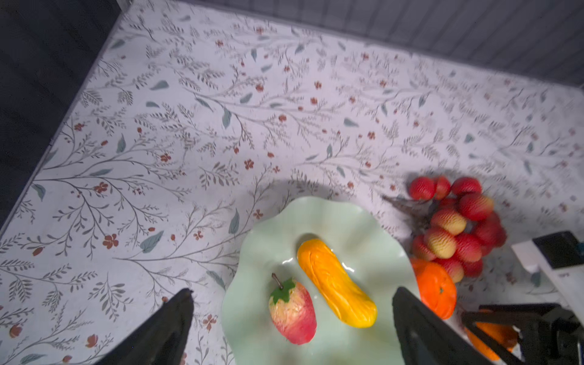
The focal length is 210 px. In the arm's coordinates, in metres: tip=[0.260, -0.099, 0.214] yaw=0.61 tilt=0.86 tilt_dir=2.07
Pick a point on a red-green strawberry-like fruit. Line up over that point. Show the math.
Red-green strawberry-like fruit: at (292, 311)
Spot straight below the gripper: (270, 281)
Offset right in the picture: about 0.023 m
Offset up in the picture: about -0.026 m
Picture right, in the arm's axes = (cos(yaw), sin(yaw)) = (cos(0.61), sin(0.61)) = (0.820, 0.573)
Picture up, in the arm's axes = (-sin(yaw), cos(yaw)) = (-0.573, 0.820)
Move = offset right * picture right + offset up * picture up = 0.023 * (0.820, 0.573) + (-0.026) * (-0.573, 0.820) = (0.034, -0.008) m
Goal = tip + move = (0.260, -0.099) + (0.034, -0.008) = (0.294, -0.107) m
Distance to move = sqrt(0.034^2 + (-0.008)^2) = 0.035 m
Lined up before moving (within 0.02 m)? 0.035 >= 0.02, so no
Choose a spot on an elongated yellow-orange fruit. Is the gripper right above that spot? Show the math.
Elongated yellow-orange fruit: at (336, 281)
Spot straight below the gripper: (270, 281)
Offset right in the picture: about 0.080 m
Offset up in the picture: about 0.000 m
Picture right, in the arm's axes = (cos(yaw), sin(yaw)) = (cos(0.61), sin(0.61)) = (0.820, 0.573)
Picture up, in the arm's axes = (-sin(yaw), cos(yaw)) = (-0.573, 0.820)
Move = offset right * picture right + offset up * picture up = 0.080 * (0.820, 0.573) + 0.000 * (-0.573, 0.820) = (0.066, 0.046) m
Goal = tip + move = (0.260, -0.099) + (0.066, 0.046) = (0.326, -0.053) m
Distance to move = sqrt(0.066^2 + 0.046^2) = 0.080 m
Lined up (within 0.02 m)? 0.080 >= 0.02, so no
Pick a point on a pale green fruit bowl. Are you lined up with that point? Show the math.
Pale green fruit bowl: at (373, 221)
Spot straight below the gripper: (270, 281)
Offset right in the picture: about 0.133 m
Offset up in the picture: about 0.070 m
Picture right, in the arm's axes = (cos(yaw), sin(yaw)) = (cos(0.61), sin(0.61)) = (0.820, 0.573)
Picture up, in the arm's axes = (-sin(yaw), cos(yaw)) = (-0.573, 0.820)
Move = offset right * picture right + offset up * picture up = 0.133 * (0.820, 0.573) + 0.070 * (-0.573, 0.820) = (0.069, 0.134) m
Goal = tip + move = (0.260, -0.099) + (0.069, 0.134) = (0.329, 0.035) m
Distance to move = sqrt(0.069^2 + 0.134^2) = 0.151 m
Lined up (within 0.02 m)? 0.151 >= 0.02, so no
